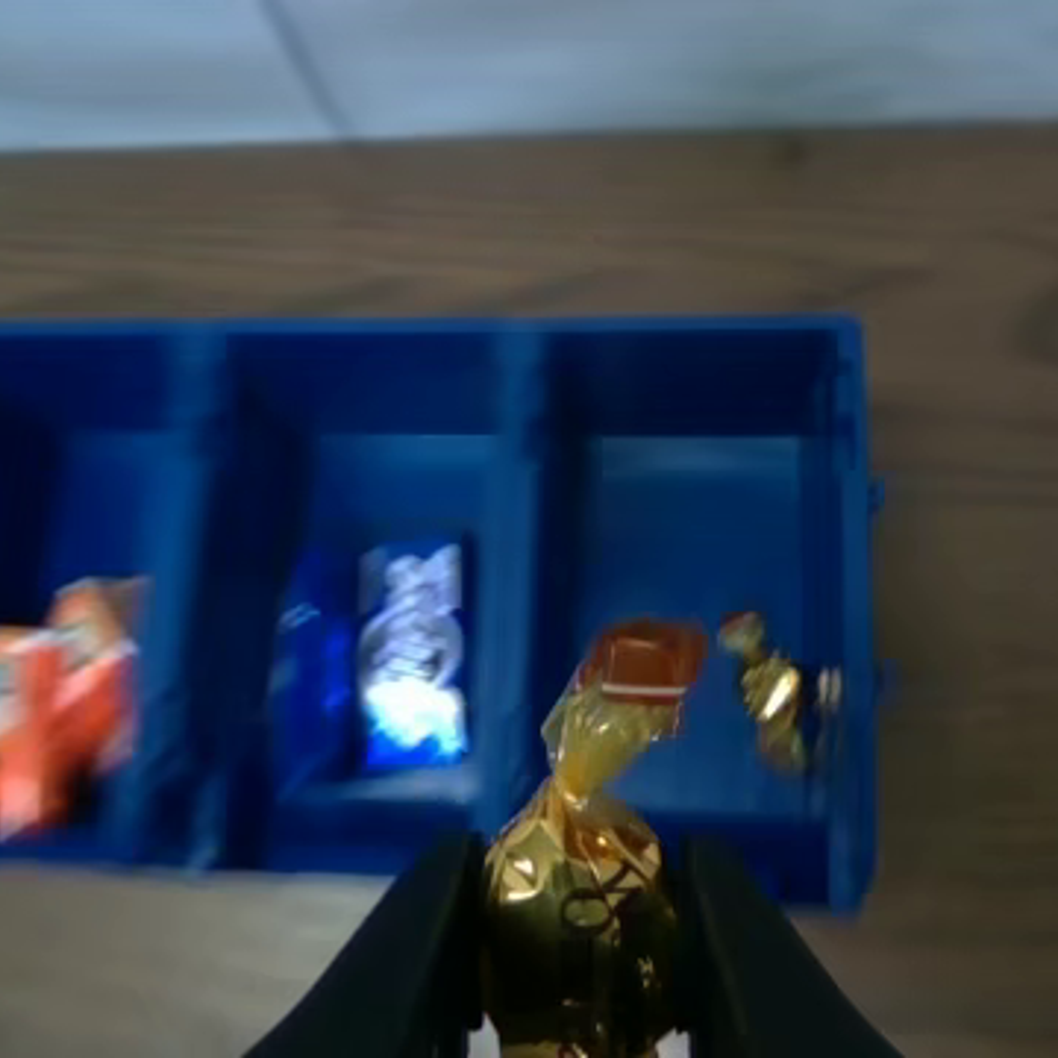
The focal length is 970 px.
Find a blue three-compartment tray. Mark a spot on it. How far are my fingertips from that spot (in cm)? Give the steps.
Where the fingertips would meet: pixel (600, 834), depth ≈ 9.9 cm
Blue three-compartment tray: pixel (633, 454), depth ≈ 35.8 cm
Ahead = object depth − fingertip depth = 35.8 − 9.9 = 25.9 cm
Right of the fingertips ≈ 1.3 cm
Down from the fingertips ≈ -6.2 cm
Total distance = √(ahead² + right² + down²) = √(25.9² + 1.3² + (-6.2)²) = 26.7 cm
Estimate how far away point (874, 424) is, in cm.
35.8
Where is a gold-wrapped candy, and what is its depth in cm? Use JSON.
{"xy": [580, 930], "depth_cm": 8.2}
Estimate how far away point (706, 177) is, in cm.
39.0
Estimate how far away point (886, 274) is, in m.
0.373
